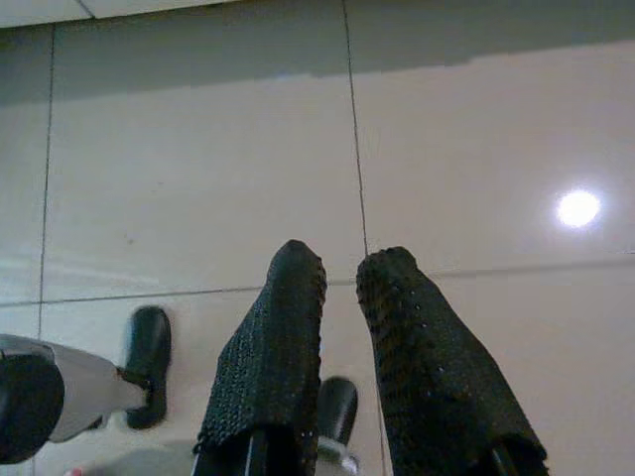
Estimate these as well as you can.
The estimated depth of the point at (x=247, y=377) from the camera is 2.4 inches.
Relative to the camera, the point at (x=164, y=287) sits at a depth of 27.1 inches.
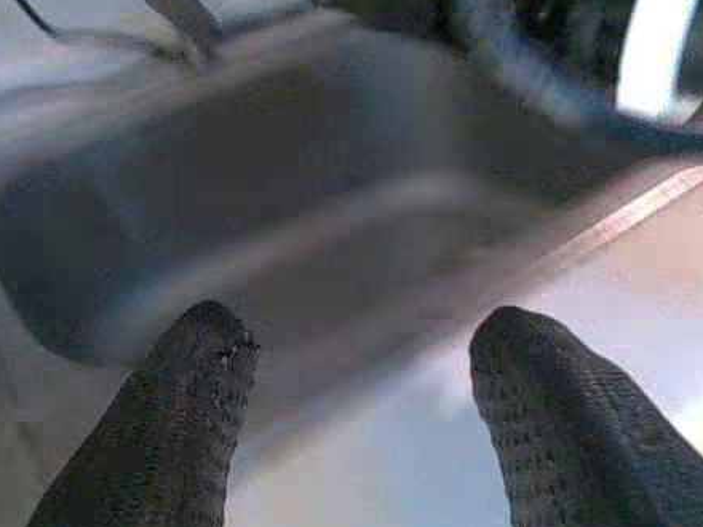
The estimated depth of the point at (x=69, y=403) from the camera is 9.0 inches.
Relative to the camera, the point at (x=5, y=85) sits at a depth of 20.6 inches.
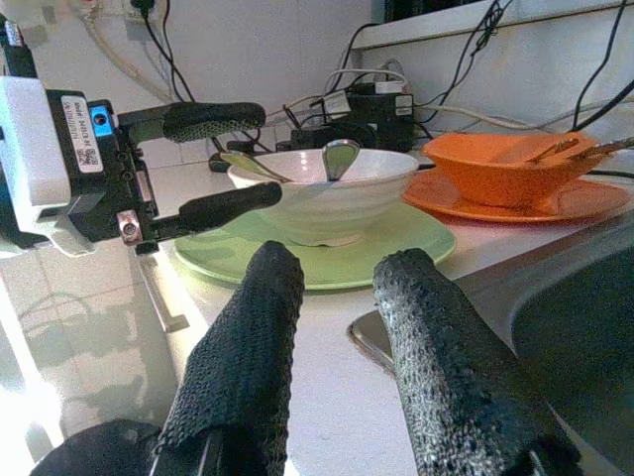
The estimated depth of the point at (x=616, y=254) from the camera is 12.4 inches.
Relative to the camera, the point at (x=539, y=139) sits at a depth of 18.5 inches.
